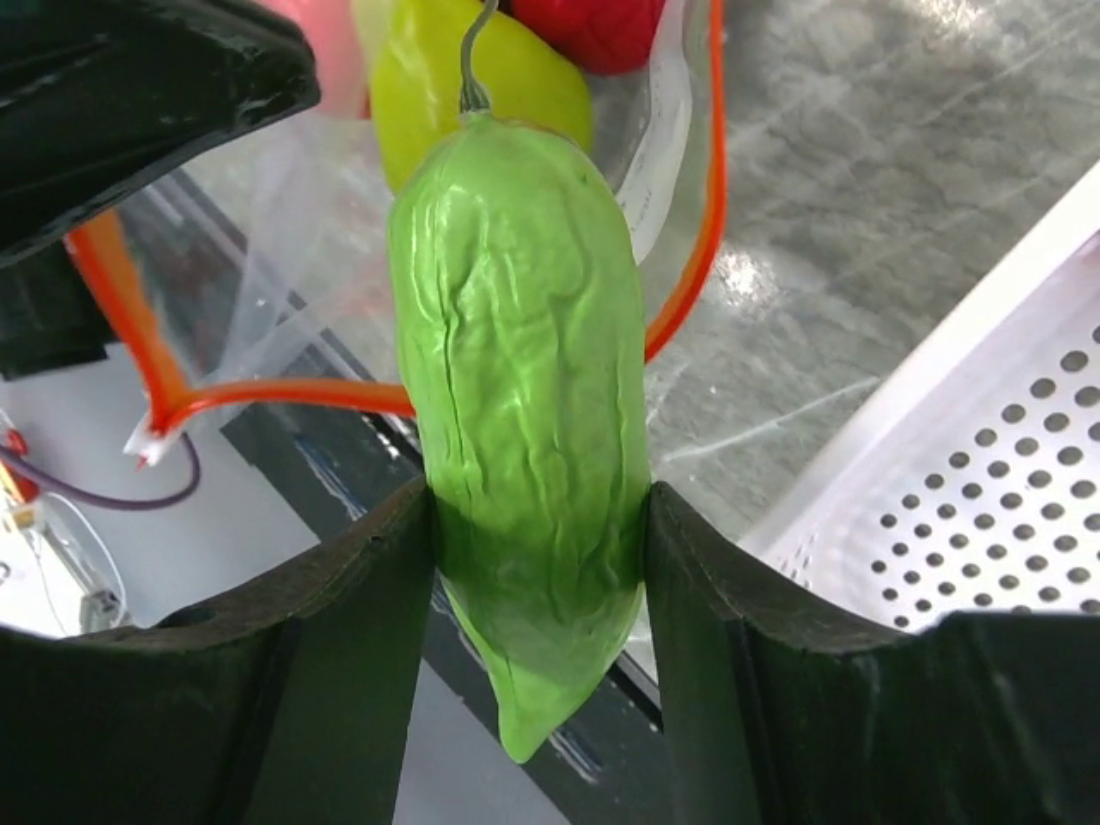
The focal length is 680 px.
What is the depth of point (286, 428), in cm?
46.5
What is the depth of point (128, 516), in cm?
67.0
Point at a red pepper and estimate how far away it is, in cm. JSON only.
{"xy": [605, 35], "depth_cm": 21.7}
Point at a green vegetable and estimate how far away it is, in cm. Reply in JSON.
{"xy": [518, 287], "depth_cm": 10.5}
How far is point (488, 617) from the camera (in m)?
0.131
